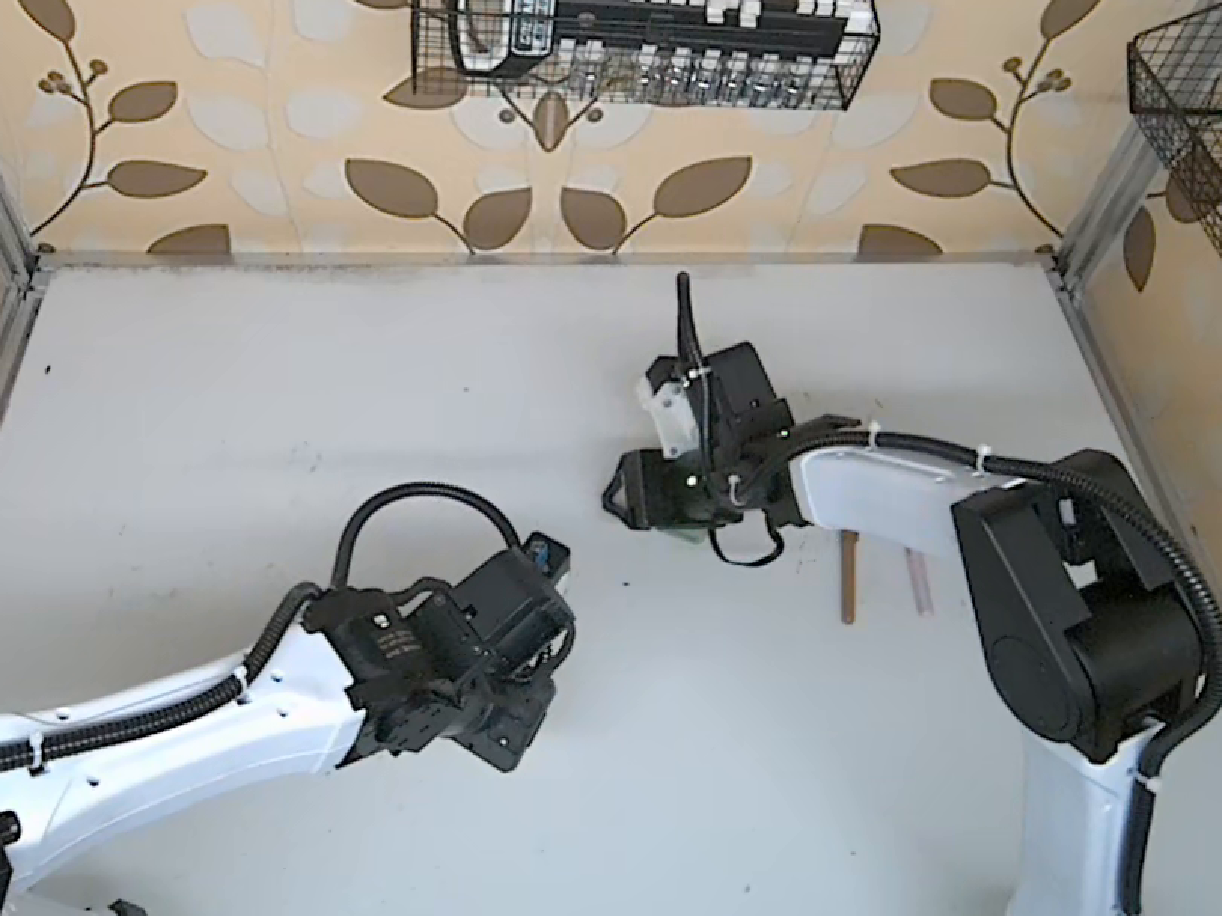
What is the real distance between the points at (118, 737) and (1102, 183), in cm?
112.9
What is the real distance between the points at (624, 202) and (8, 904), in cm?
94.2
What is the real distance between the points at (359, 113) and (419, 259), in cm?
19.3
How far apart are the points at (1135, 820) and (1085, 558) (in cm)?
13.4
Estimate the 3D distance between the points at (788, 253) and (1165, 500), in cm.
44.8
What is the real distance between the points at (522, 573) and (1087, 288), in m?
0.937
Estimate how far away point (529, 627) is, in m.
0.633
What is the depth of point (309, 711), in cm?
53.9
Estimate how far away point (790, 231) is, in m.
1.237
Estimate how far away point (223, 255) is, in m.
1.259
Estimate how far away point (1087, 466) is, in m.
0.574
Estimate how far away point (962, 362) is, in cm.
111.6
